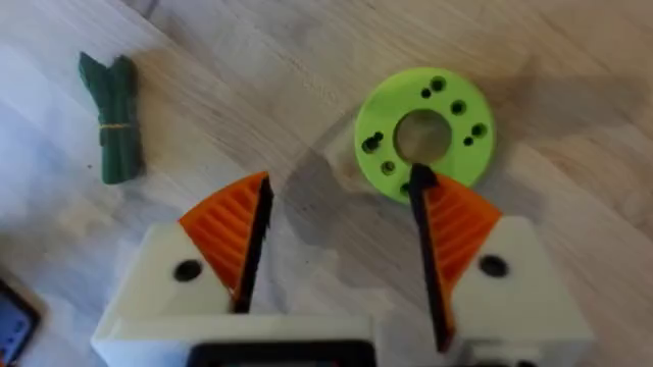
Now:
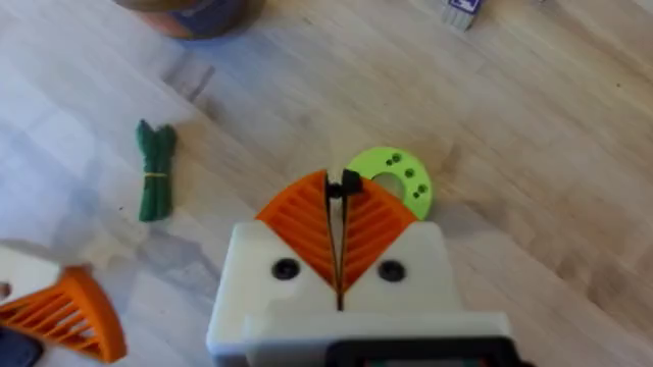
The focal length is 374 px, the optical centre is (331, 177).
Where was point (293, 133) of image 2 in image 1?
[284, 55]
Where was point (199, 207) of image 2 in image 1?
[175, 163]
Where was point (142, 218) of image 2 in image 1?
[106, 181]
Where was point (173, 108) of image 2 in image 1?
[128, 30]
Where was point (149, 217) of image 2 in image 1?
[114, 180]
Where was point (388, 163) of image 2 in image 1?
[424, 94]
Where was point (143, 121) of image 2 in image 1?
[84, 54]
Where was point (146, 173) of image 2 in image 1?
[101, 125]
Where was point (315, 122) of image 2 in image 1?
[314, 37]
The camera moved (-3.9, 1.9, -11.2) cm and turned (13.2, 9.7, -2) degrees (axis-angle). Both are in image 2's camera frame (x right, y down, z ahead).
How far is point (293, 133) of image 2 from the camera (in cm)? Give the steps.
Match in image 1: (284, 55)
Lens distortion: small
Corrected for the turn = (284, 55) rotated by (-13.2, -9.7, 2) degrees = (224, 140)
Shift in x = 224 - 293 = -69 px
Pixels from centre = 224 - 331 = -107 px
Depth = (focal length * move right - pixels from centre * move ahead) / shift = (374 * (-3.9) - (-107) * (-11.2)) / (-69) = (-1458.6 - 1198.4) / (-69) = -2657 / (-69) = 38.5 cm
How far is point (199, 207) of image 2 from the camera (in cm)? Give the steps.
Match in image 1: (175, 163)
Lens distortion: small
Corrected for the turn = (175, 163) rotated by (-13.2, -9.7, 2) degrees = (89, 246)
Shift in x = 89 - 199 = -110 px
Pixels from centre = 89 - 331 = -242 px
Depth = (focal length * move right - pixels from centre * move ahead) / shift = (374 * (-3.9) - (-242) * (-11.2)) / (-110) = (-1458.6 - 2710.4) / (-110) = -4169 / (-110) = 37.9 cm
